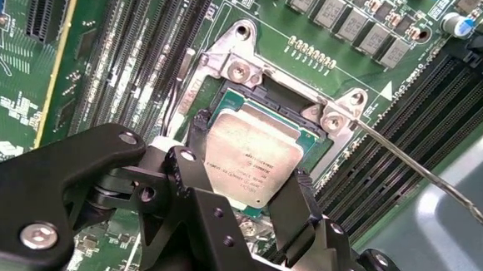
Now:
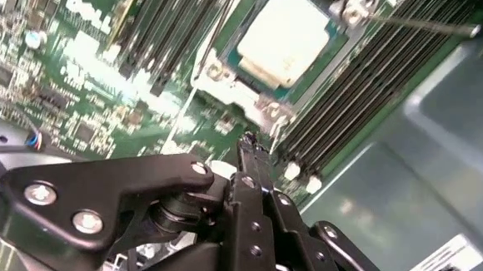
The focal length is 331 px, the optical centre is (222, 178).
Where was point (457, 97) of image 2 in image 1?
out of view
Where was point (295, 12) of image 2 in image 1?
[254, 129]
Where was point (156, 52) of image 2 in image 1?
hidden
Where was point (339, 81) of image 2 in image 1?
[327, 191]
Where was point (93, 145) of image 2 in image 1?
hidden
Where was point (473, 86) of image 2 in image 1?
out of view
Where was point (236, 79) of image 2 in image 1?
hidden
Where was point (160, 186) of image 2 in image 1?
on the gripper
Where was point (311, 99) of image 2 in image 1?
hidden
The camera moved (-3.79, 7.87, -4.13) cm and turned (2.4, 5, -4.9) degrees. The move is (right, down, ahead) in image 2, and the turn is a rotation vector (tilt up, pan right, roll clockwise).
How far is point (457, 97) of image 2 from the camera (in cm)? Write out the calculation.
In image 1: out of view, so can't triangulate
Estimated depth: about 19.0 cm
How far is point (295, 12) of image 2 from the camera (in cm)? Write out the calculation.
In image 1: (254, 129)
Lens distortion: small
Corrected for the turn = (254, 129) rotated by (-2.4, -5, 4.9) degrees = (228, 145)
Disparity in y = 145 - 12 = 133 px
Pixels from centre = 145 - 178 = -33 px
Depth = (focal length * move down - pixels from centre * move ahead) / disparity = (331 * 7.87 - (-33) * (-4.13)) / 133 = (2604.97 - 136.29) / 133 = 2468.68 / 133 = 18.6 cm
